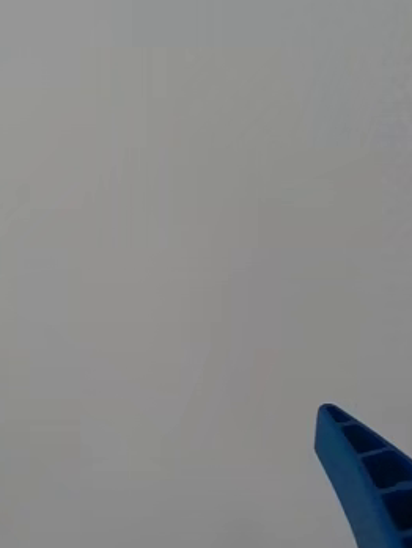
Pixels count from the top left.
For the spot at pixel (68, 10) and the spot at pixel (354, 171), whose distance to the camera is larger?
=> spot at pixel (68, 10)
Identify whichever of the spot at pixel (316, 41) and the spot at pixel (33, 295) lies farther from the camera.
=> spot at pixel (33, 295)
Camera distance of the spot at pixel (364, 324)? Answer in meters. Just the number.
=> 0.206
